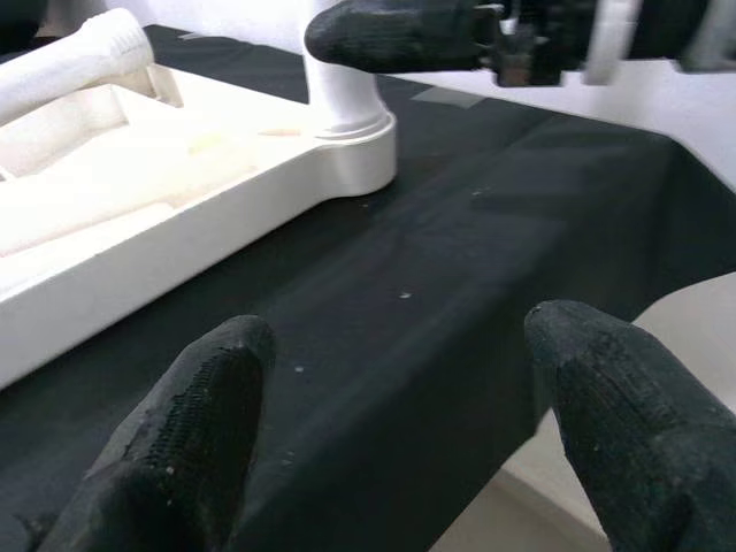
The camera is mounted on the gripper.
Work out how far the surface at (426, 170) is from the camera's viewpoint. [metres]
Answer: It's roughly 0.326m from the lens.
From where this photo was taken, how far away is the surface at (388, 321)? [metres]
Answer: I'd estimate 0.219m.
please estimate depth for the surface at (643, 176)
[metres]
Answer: Somewhere near 0.312m.
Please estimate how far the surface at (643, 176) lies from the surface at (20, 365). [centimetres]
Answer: Roughly 36.2cm.
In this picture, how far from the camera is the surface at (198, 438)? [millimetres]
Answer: I'd estimate 65mm.
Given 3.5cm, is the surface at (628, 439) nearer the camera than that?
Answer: no
